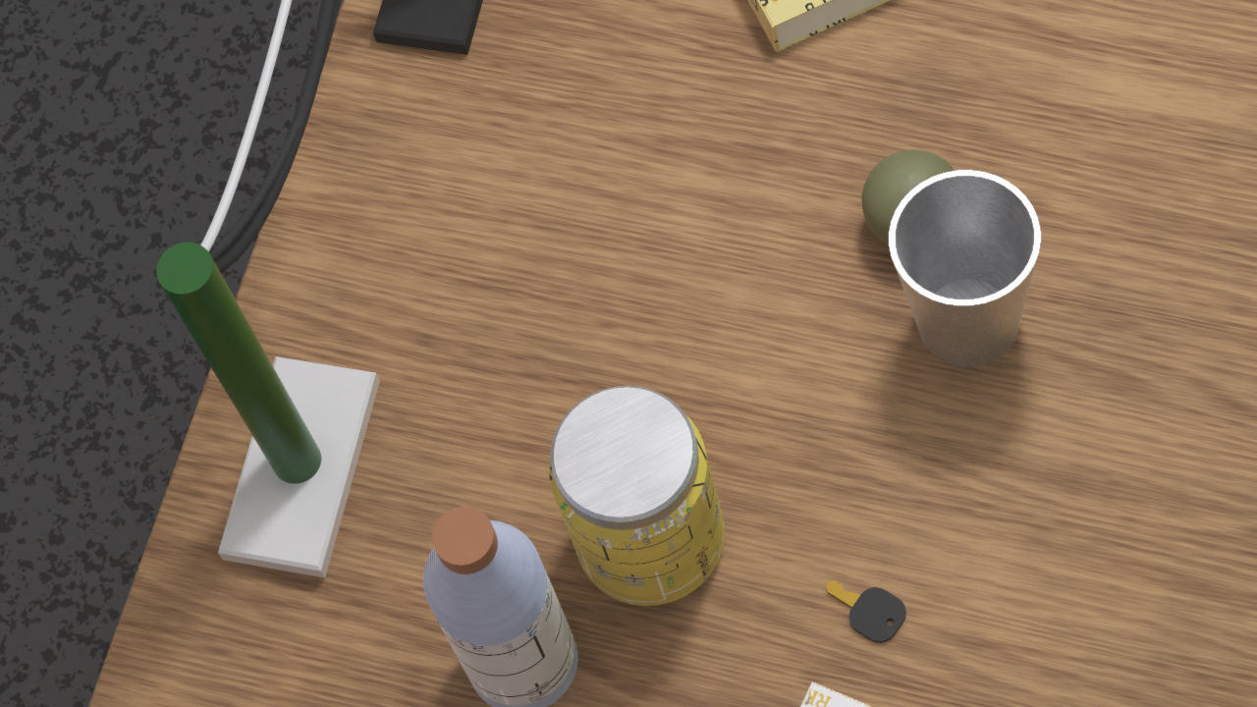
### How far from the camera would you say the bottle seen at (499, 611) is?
1.49 m

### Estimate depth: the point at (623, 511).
1.53 m

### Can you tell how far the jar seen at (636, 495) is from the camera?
1.53 m

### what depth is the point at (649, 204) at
1.74 m

